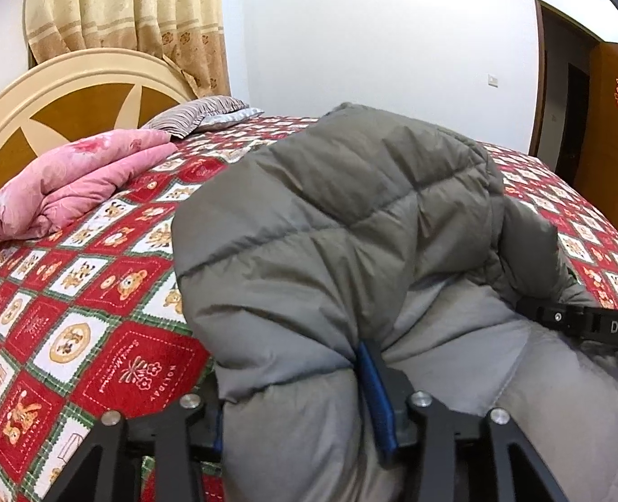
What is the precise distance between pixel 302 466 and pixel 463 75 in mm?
2429

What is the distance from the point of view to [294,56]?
1867 millimetres

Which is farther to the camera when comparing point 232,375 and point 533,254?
point 533,254

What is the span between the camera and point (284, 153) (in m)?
0.116

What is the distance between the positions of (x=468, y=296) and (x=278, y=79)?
94.86 inches

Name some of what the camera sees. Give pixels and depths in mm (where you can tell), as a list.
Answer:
- pink folded blanket (66,187)
- bed (84,313): 204 mm
- striped pillow (201,110): 1094 mm

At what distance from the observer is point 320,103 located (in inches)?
80.84

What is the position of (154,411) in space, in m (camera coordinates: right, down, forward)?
(-0.100, 0.100, 0.134)

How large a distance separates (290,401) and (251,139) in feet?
2.894

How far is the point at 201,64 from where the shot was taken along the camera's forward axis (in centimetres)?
131.9

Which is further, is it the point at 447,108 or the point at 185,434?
the point at 447,108

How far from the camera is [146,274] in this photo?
25.8 centimetres

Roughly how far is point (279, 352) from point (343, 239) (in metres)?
0.052

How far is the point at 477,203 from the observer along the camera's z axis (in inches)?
5.21

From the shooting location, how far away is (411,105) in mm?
1867

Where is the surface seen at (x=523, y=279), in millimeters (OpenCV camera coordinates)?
(143, 15, 143)

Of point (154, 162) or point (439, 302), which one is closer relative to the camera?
point (439, 302)

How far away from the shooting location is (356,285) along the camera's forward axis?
0.110 meters
